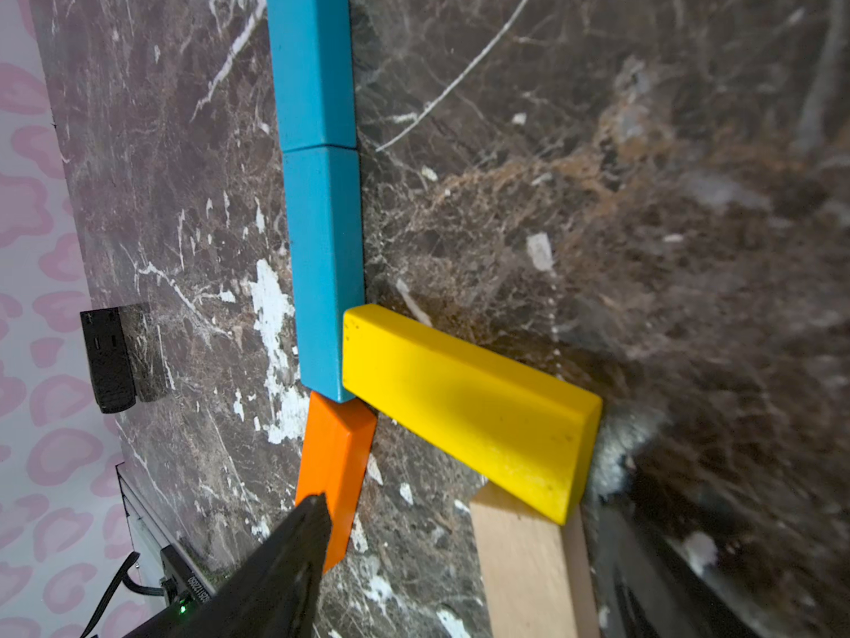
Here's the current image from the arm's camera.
Query: Hey, how wide's the yellow block seen at <507, 418>? I need it in centimetres. Round it.
Result: 3 cm
Query: Along the viewing direction, how far away is the yellow block seen at <507, 418>? I need it in centimetres. Round it.
Result: 10 cm
